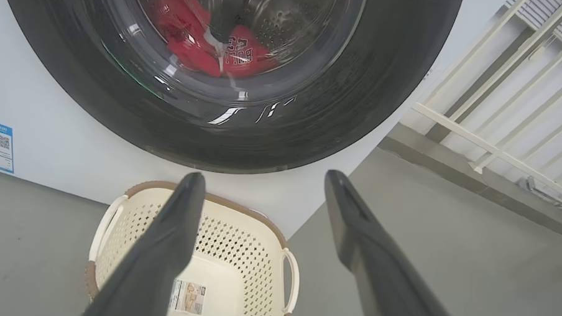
- Does the camera see pixel (159, 142) at a greater distance than pixel (86, 211)?
- no
- In this picture, how far from the camera is pixel (58, 261)?
- about 466 mm
- What's the distance from my viewpoint to pixel (449, 141)?
- about 1849 mm
- Camera distance of pixel (310, 123)?
- about 410 mm
- Compute the depth of pixel (263, 132) in camera coordinates.
- about 413 mm
- What's the z-distance of pixel (382, 272) from the camera?
- about 68 mm
